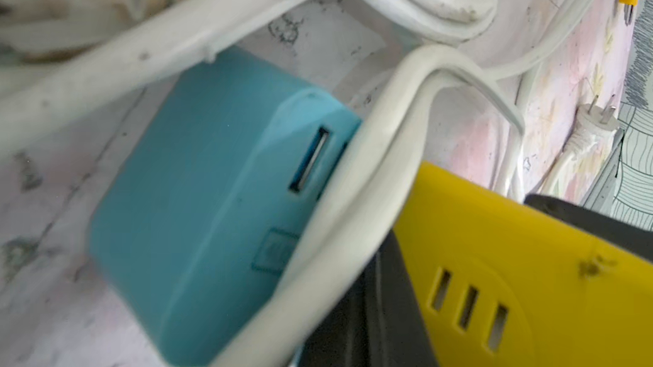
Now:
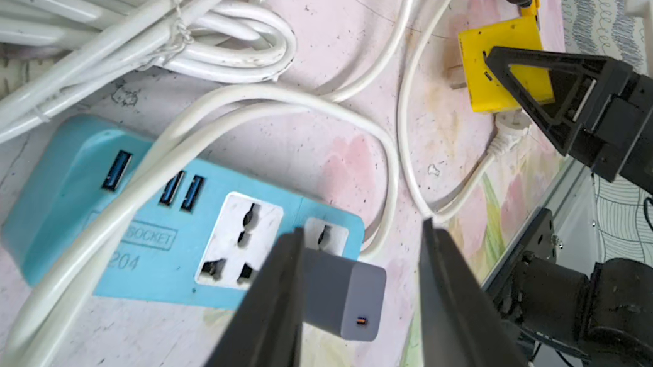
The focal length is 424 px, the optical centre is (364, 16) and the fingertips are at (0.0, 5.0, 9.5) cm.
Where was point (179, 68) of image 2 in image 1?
[384, 4]
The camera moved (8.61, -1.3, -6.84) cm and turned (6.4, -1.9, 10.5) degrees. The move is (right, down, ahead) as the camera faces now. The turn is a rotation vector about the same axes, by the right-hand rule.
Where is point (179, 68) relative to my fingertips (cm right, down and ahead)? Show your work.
Same point in image 1: (384, 4)
Lens distortion: small
Corrected for the turn = (384, 4) rotated by (-6.4, 1.9, -10.5) degrees = (400, 46)
Disparity in x = 400 - 179 = 221 px
Pixels from centre = 400 - 364 = 36 px
Depth = (focal length * move right - pixels from centre * move ahead) / disparity = (424 * 8.61 - 36 * (-6.84)) / 221 = (3650.64 - (-246.24)) / 221 = 3896.88 / 221 = 17.6 cm
Right of the camera: about -7.7 cm
Down from the camera: about 2.0 cm
Offset = (right, down, depth) - fingertips = (-7.7, 2.0, 17.6) - (0.0, 5.0, 9.5) = (-7.7, -3.0, 8.1) cm
Is that point where the fingertips would close? no
